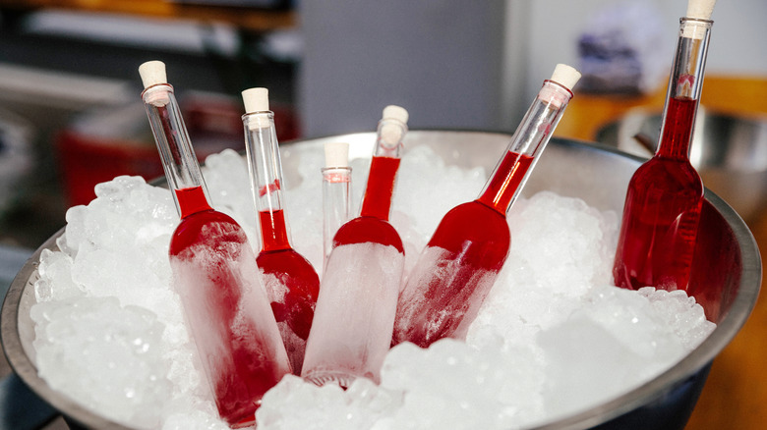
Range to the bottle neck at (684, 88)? About 72.1 centimetres.
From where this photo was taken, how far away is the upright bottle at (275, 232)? About 73.0 centimetres.
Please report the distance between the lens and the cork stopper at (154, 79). About 69.8 centimetres.
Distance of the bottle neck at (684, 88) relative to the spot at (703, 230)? About 10.0 centimetres.
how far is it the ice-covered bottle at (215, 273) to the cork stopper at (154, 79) About 14.4 centimetres.
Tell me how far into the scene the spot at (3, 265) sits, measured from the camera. About 89.3 centimetres.
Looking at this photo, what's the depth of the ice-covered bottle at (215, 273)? About 66.1 centimetres.
